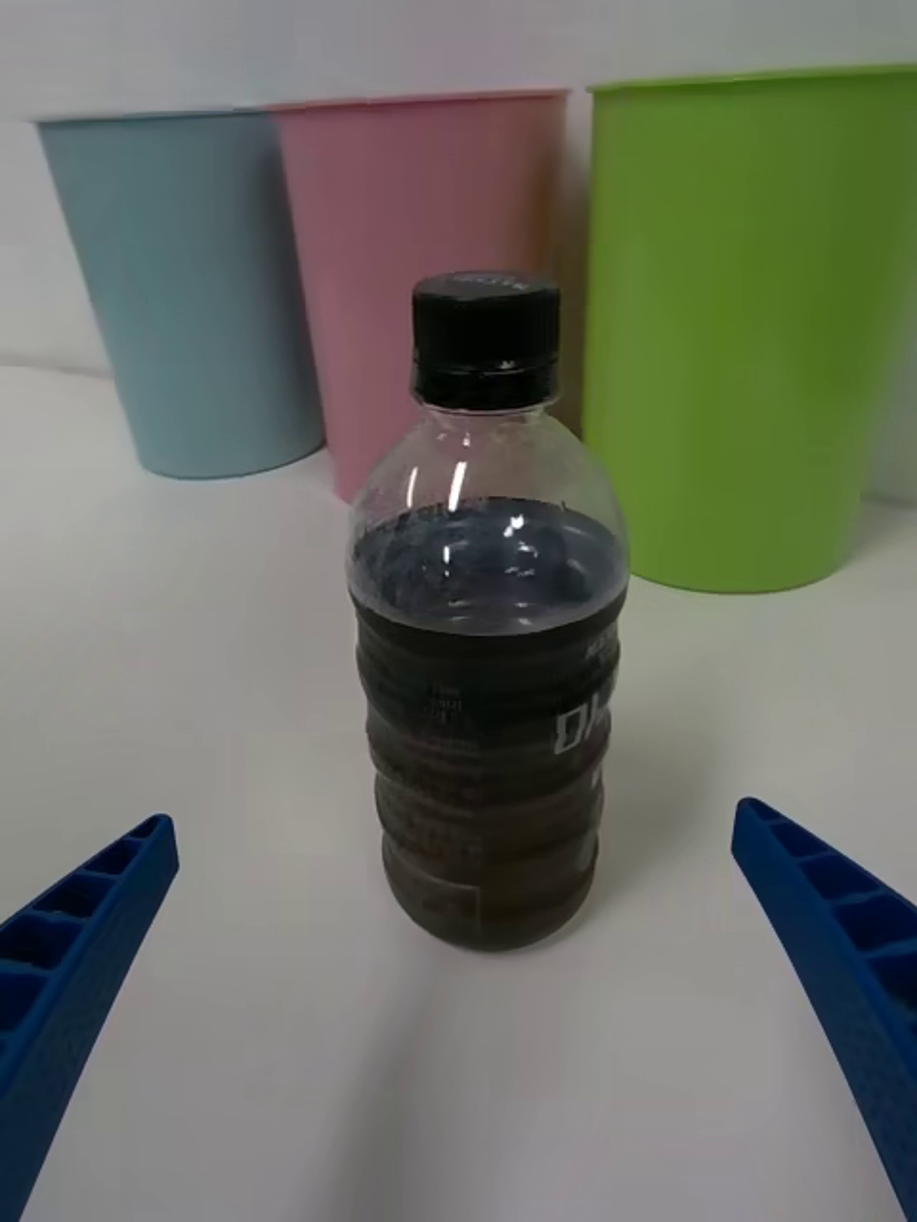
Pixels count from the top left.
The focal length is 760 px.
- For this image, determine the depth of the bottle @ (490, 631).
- 0.160 m.
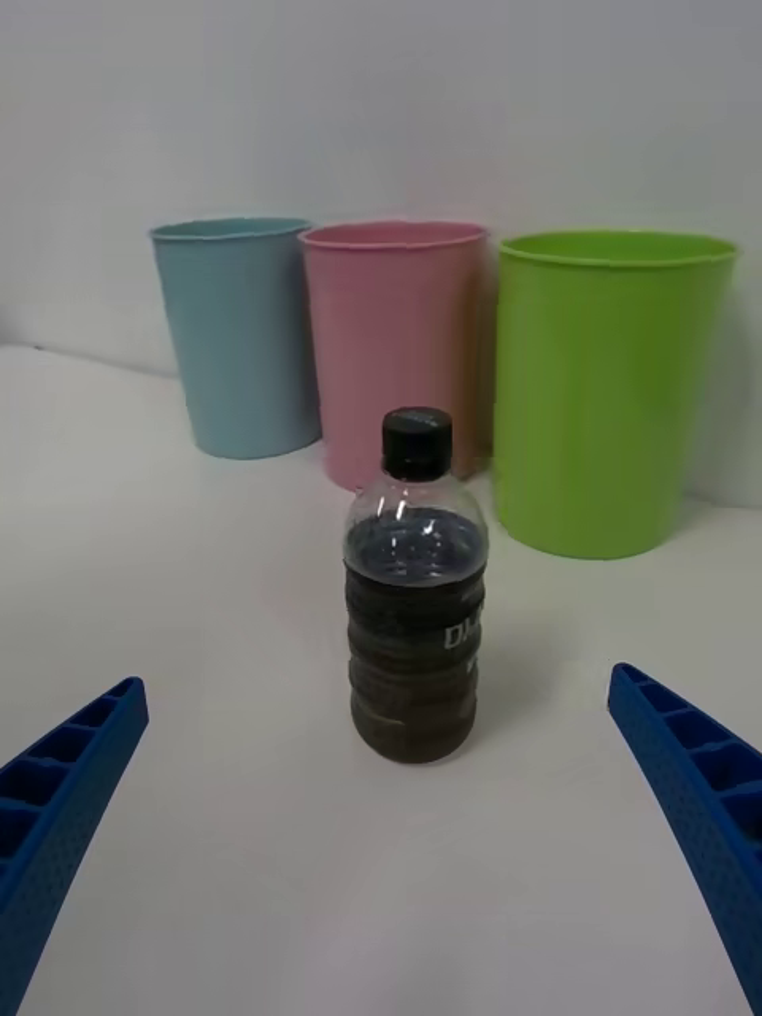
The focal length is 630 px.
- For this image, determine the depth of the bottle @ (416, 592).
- 0.271 m.
